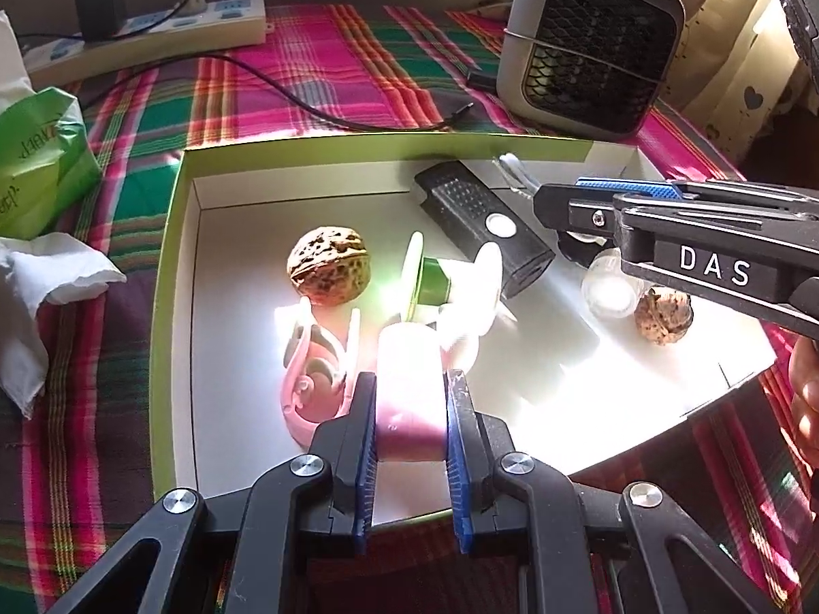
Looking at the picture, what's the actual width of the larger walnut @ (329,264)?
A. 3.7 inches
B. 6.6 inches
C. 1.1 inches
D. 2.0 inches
C
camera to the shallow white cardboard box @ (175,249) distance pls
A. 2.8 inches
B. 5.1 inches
B
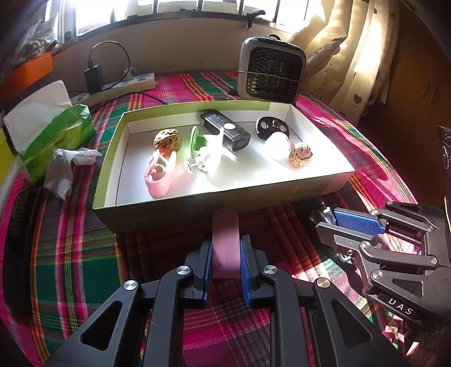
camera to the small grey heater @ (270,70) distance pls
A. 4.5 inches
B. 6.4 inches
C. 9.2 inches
C
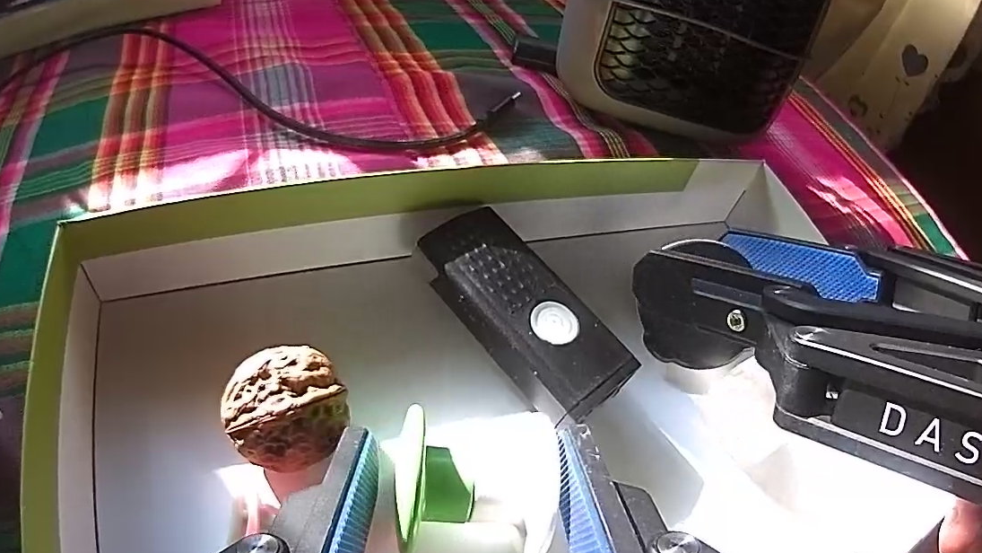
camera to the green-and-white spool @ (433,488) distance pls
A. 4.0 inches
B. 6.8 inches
A
